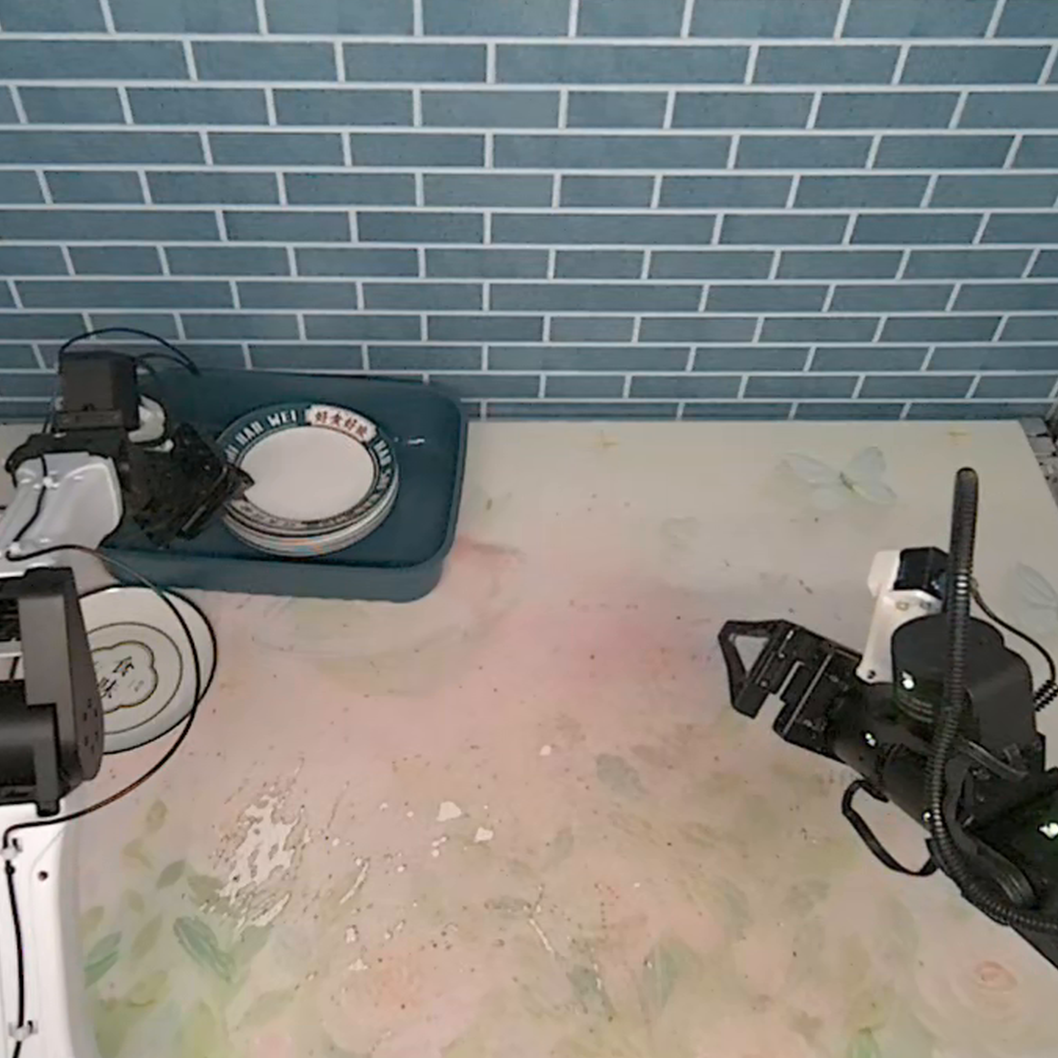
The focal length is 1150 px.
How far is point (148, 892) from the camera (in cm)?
91.5
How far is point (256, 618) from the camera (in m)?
1.088
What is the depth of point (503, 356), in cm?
123.1
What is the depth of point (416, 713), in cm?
102.7
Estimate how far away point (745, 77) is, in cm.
98.3
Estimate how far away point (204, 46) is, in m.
0.963
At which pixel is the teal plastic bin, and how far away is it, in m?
(422, 413), 1.203 m
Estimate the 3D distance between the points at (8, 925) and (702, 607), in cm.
67.7
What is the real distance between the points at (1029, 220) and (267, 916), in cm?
92.8
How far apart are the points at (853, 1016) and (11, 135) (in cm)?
100.7
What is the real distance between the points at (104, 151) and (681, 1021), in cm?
87.5
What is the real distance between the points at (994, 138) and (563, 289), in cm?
40.8
